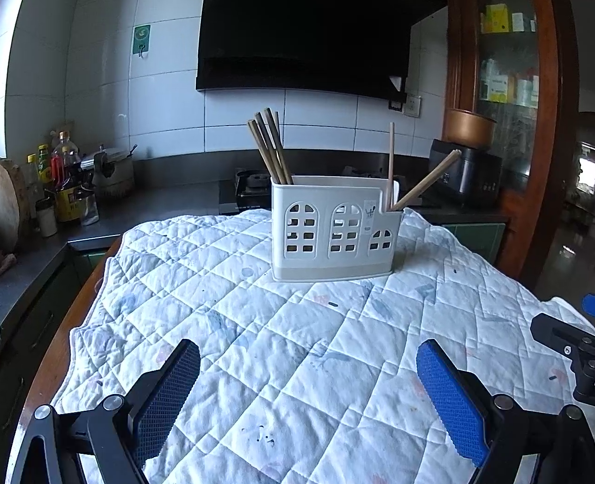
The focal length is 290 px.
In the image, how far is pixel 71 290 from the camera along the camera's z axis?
585 mm

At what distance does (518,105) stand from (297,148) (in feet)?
3.467

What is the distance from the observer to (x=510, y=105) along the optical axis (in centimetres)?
93.5

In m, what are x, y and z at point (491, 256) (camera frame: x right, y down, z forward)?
(0.838, 0.048, 1.028)

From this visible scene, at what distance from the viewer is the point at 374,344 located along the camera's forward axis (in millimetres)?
303

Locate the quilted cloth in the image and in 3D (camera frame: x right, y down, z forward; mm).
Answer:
[286, 357], at (-12, 121, 283)

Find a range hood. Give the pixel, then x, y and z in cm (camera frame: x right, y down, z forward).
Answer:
(305,28), at (2.1, -85.3, 90.5)

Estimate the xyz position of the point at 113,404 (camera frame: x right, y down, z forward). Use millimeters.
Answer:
(-55, 46, 61)

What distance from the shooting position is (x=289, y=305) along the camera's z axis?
36.7 cm

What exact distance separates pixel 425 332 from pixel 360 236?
0.539 feet

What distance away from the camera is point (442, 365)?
8.3 cm

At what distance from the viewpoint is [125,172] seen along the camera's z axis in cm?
89.7

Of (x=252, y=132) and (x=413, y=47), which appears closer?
(x=252, y=132)

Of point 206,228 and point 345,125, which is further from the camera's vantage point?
point 345,125

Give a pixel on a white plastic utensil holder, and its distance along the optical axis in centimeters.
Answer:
(335, 230), 39.7 centimeters

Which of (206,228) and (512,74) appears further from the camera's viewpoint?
(512,74)

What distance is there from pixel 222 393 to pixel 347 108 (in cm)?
124.0

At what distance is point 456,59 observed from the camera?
110.6 cm

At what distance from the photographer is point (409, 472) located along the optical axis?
159 millimetres

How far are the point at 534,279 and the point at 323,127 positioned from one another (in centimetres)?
125.1
